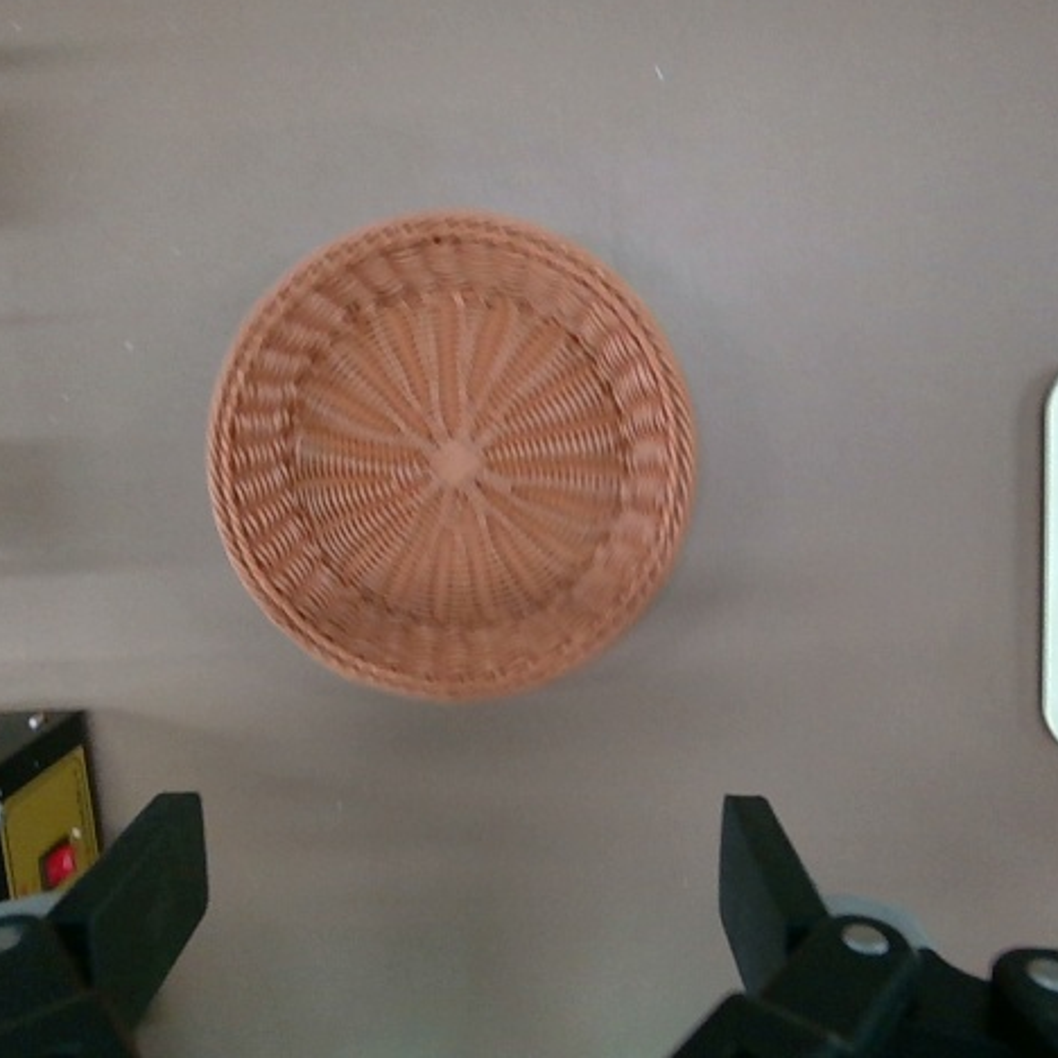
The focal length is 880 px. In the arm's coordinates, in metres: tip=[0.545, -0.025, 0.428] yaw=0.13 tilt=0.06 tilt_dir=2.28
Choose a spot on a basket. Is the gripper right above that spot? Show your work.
Basket: at (453, 457)
Going straight down, the gripper lands at: (535, 536)
Gap right in the image ≈ -0.053 m
Gap up in the image ≈ 0.052 m
Image right, in the arm's axes = (cos(yaw), sin(yaw)) = (cos(0.13), sin(0.13)) = (0.992, 0.130)
Image up, in the arm's axes = (-sin(yaw), cos(yaw)) = (-0.130, 0.992)
Move = gap right * image right + gap up * image up = -0.053 * (0.992, 0.130) + 0.052 * (-0.130, 0.992) = (-0.059, 0.045) m
New position = tip + move = (0.545, -0.025) + (-0.059, 0.045) = (0.486, 0.020) m
Distance to move = sqrt((-0.059)^2 + 0.045^2) = 0.074 m
Lined up (within 0.02 m)? 0.074 >= 0.02, so no
